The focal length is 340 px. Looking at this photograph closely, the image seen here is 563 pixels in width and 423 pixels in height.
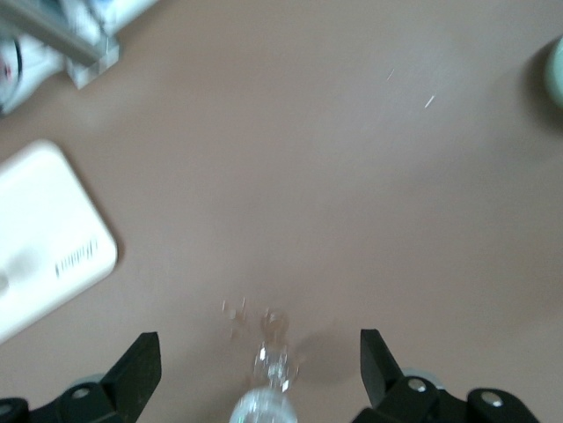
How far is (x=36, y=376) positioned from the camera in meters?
0.55

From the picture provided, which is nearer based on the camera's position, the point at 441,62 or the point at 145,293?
the point at 441,62

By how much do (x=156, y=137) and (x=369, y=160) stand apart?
318 mm

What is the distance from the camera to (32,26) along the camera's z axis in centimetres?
40.5

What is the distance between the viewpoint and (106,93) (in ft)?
1.69

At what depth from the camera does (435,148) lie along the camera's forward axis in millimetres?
480

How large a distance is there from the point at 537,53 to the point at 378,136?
23.7 centimetres

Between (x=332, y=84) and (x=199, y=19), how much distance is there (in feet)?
0.72

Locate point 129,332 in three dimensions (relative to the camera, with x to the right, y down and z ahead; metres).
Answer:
(-0.243, 0.189, 0.535)

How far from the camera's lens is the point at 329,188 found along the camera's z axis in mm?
496

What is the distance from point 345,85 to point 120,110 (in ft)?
1.11

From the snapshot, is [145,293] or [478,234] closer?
[478,234]

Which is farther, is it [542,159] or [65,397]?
[542,159]

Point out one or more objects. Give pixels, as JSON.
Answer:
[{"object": "glass", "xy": [262, 407]}]

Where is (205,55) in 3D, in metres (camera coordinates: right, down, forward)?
(-0.115, -0.233, 0.500)

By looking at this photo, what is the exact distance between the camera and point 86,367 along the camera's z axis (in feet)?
1.79

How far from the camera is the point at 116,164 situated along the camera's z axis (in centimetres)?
52.0

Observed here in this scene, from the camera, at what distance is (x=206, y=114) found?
19.87 inches
